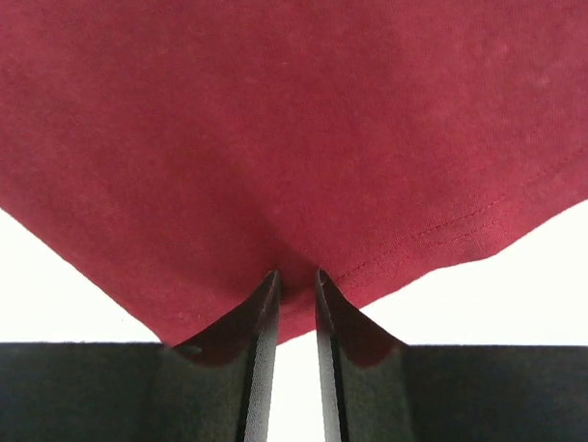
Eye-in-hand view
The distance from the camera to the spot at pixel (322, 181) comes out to 13.5 cm.
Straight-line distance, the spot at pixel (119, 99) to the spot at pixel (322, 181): 7.1 cm.
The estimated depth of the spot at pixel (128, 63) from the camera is 11.4 cm.
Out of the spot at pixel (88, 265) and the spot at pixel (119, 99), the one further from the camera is the spot at pixel (88, 265).
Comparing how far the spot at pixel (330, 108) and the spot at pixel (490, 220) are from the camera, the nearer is the spot at pixel (330, 108).
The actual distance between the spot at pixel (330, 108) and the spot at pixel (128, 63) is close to 6.3 cm.
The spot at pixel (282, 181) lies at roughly 13.3 cm from the camera.
